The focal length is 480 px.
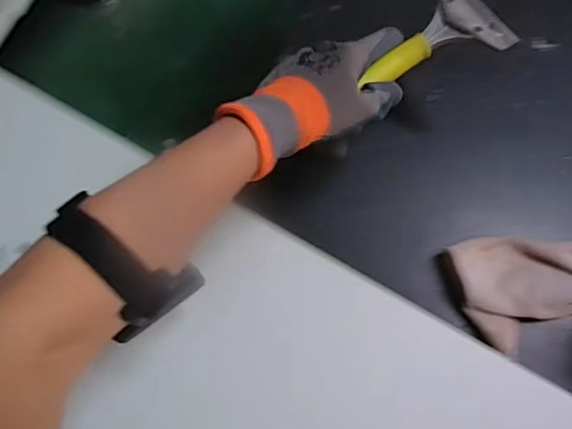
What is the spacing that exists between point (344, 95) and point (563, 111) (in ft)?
1.06

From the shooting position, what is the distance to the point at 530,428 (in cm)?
40.9

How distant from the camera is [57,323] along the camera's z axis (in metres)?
0.25

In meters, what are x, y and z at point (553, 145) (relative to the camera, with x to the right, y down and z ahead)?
(0.300, -0.077, 0.511)

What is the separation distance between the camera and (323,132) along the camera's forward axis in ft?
1.16

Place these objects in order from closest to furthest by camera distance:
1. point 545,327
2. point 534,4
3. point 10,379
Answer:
point 10,379 < point 545,327 < point 534,4

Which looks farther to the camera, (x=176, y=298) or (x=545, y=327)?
(x=545, y=327)

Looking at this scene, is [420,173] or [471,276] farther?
[420,173]

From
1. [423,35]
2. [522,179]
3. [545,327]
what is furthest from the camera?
[522,179]

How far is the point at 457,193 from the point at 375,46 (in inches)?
7.80

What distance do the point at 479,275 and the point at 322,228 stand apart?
0.15 m

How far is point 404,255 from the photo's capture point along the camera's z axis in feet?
1.58

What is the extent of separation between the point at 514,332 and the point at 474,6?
0.983 ft

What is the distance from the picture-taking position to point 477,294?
42.4 centimetres

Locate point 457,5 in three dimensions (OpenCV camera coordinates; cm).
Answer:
(15.6, -18.8, 42.2)

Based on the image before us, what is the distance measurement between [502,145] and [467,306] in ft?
0.62

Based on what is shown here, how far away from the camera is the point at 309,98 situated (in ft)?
1.14

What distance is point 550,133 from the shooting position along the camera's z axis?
515mm

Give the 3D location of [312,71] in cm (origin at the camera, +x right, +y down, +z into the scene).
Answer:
(2.1, -10.4, 35.4)

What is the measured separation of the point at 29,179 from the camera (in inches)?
54.26

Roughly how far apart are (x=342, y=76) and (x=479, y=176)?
0.23 m

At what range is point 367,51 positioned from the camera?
36.9 centimetres

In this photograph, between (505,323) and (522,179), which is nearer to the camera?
(505,323)
